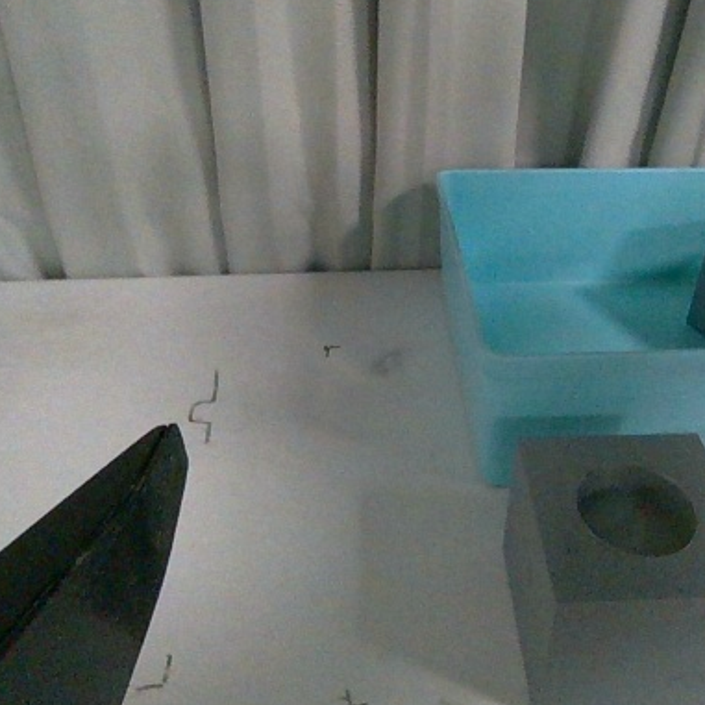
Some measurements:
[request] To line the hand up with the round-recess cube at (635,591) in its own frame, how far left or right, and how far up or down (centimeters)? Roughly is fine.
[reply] 8 cm to the right, then 18 cm down.
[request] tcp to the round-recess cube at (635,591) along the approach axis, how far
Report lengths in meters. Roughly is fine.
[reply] Approximately 0.11 m.
